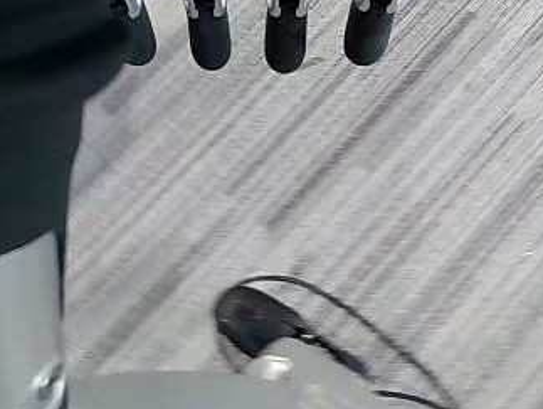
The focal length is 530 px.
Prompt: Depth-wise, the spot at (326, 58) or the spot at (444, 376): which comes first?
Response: The spot at (444, 376) is the nearer one.

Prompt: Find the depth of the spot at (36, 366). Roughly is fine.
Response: I'd say 77 mm.

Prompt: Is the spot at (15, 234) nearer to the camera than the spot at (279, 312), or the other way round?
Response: The spot at (15, 234) sits closer.

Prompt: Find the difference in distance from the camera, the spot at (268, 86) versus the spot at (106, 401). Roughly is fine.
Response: My estimate is 383 mm.

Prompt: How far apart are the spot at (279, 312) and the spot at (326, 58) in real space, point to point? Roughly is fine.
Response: Roughly 309 mm in a straight line.

